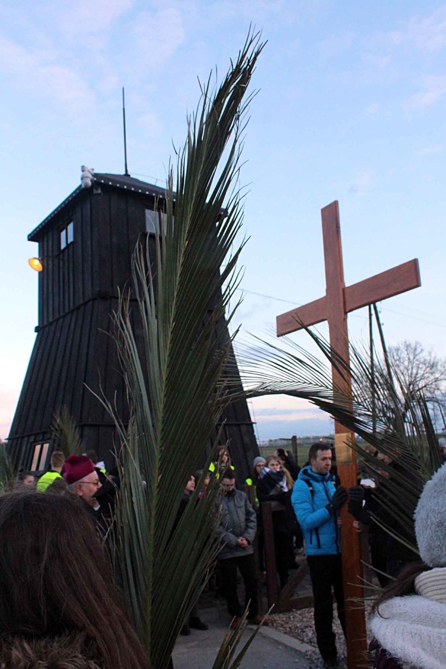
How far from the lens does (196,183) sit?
1.87 metres

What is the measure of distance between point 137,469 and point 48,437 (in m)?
11.6

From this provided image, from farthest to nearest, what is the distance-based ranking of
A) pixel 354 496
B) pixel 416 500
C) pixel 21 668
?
pixel 354 496 → pixel 416 500 → pixel 21 668

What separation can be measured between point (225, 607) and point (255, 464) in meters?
2.82

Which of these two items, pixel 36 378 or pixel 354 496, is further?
pixel 36 378

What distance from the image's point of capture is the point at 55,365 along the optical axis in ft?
45.3

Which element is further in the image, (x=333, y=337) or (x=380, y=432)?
(x=333, y=337)

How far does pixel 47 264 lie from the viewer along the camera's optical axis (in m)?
15.1

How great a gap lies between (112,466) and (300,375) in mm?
9376

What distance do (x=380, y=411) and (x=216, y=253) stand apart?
1.59 meters

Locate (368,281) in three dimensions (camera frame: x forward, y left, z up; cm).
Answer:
(420, -103, 38)

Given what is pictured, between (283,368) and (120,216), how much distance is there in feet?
35.9

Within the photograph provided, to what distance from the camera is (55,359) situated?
13898 mm

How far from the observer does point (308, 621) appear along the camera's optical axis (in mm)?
6289

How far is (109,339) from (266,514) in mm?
6599

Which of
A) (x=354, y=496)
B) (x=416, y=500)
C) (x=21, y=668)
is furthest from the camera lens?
(x=354, y=496)

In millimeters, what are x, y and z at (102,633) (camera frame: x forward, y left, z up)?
(1183, 242, -599)

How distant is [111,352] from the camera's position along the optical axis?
12500 mm

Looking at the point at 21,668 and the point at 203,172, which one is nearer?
the point at 21,668

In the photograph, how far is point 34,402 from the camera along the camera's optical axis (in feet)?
46.8

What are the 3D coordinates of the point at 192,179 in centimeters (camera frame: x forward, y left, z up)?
(188, 10, 49)

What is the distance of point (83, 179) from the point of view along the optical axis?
41.4ft

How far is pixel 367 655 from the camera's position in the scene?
3.02m
